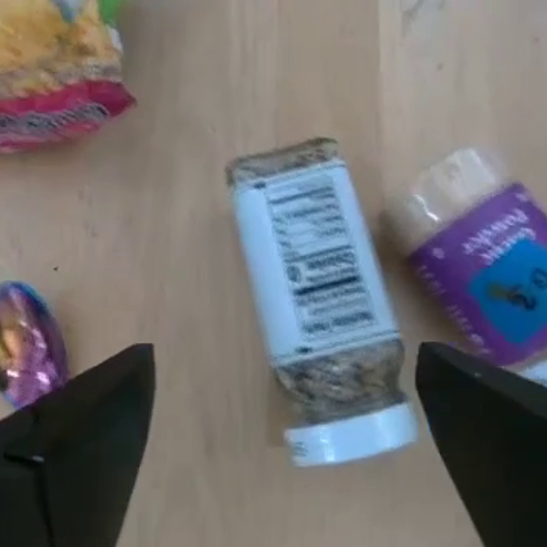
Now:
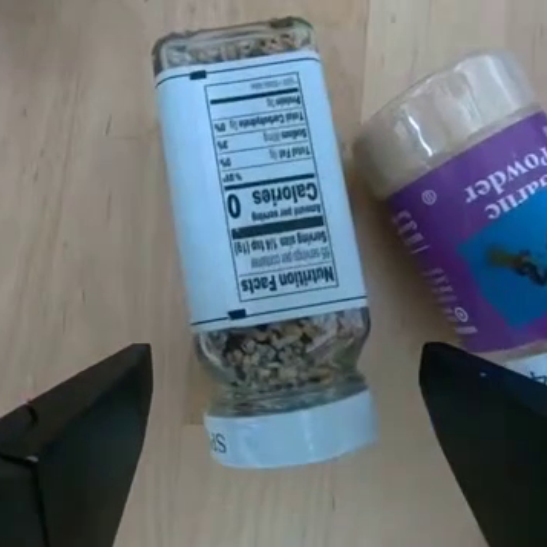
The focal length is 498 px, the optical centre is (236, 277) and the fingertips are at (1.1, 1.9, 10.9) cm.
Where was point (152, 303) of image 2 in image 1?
[236, 347]
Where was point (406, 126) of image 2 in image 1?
[416, 203]
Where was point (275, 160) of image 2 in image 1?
[320, 238]
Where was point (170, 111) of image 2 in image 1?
[242, 211]
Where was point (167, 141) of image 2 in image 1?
[241, 233]
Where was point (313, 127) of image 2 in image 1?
[346, 213]
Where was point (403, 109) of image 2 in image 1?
[413, 191]
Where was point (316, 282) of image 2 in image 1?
[359, 323]
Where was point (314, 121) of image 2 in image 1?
[346, 209]
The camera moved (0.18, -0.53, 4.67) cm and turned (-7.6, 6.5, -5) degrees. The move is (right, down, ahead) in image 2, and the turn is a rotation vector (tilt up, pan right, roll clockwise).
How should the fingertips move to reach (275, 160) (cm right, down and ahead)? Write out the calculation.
Match in image 1: (320, 238)
Lens distortion: small
Without the rotation = (320, 238) rotated by (7.6, -6.5, 5) degrees = (270, 177)
Shift in y = 177 - 160 = 17 px
Pixels from centre = 177 - 277 = -100 px
Depth = (focal length · move down - pixels from centre · move ahead) / shift = (498 · (-0.53) - (-100) · 4.67) / 17 = (-263.94 - (-467)) / 17 = 203.06 / 17 = 11.9 cm
Right of the camera = (x - centre x) · depth / focal length = (275 - 236) · 11.9 / 498 = 0.9 cm
Down from the camera = (y - centre y) · depth / focal length = (160 - 277) · 11.9 / 498 = -2.8 cm
From the fingertips = (right, down, depth) - fingertips = (0.9, -2.8, 11.9) - (1.1, 1.9, 10.9) = (-0.2, -4.7, 1.0) cm
Between the fingers? no
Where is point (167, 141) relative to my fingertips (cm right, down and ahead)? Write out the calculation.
Match in image 1: (241, 233)
Lens distortion: small
Without the rotation = (241, 233) rotated by (7.6, -6.5, 5) degrees = (191, 163)
Shift in x = 191 - 167 = 24 px
Pixels from centre = 191 - 236 = -45 px
Depth = (focal length · move right - pixels from centre · move ahead) / shift = (498 · 0.18 - (-45) · 4.67) / 24 = (89.64 - (-210.15)) / 24 = 299.79 / 24 = 12.5 cm
Right of the camera = (x - centre x) · depth / focal length = (167 - 236) · 12.5 / 498 = -1.7 cm
Down from the camera = (y - centre y) · depth / focal length = (141 - 277) · 12.5 / 498 = -3.4 cm
From the fingertips = (right, down, depth) - fingertips = (-1.7, -3.4, 12.5) - (1.1, 1.9, 10.9) = (-2.8, -5.3, 1.6) cm
Between the fingers? no
